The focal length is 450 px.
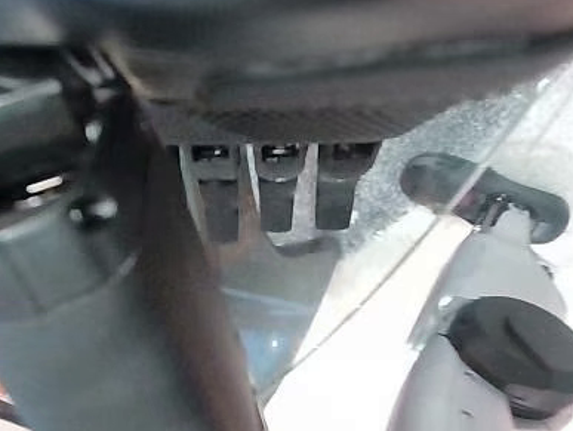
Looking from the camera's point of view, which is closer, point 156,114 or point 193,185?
point 156,114

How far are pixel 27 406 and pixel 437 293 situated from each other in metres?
0.32

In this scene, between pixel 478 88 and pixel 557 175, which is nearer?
pixel 478 88

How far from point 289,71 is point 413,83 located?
14mm

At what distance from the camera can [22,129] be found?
4.8 centimetres

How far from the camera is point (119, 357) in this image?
47 mm

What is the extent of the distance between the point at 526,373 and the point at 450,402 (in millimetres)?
53

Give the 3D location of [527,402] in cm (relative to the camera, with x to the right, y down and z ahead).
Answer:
(13.2, 10.4, 25.2)

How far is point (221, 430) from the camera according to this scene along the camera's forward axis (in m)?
0.06

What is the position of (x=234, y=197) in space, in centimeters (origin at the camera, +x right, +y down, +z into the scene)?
(-1.9, -0.6, 15.3)

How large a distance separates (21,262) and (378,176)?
0.60 meters

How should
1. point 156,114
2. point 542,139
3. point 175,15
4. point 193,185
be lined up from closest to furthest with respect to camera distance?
point 175,15
point 156,114
point 193,185
point 542,139

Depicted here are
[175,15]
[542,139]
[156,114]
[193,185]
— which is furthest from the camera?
[542,139]

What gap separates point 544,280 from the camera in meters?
0.39

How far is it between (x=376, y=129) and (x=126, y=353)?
2.22 inches

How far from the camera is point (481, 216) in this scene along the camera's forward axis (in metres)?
0.57

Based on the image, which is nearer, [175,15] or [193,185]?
[175,15]

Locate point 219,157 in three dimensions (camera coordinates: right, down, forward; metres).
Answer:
(-0.020, -0.017, 0.129)

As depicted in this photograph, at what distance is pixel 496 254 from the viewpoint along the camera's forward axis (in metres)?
0.41

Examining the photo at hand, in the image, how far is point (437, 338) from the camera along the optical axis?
281mm

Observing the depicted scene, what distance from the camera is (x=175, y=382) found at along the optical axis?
5.3cm

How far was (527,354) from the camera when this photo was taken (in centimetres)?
26.2

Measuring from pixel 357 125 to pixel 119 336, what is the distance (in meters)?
0.05
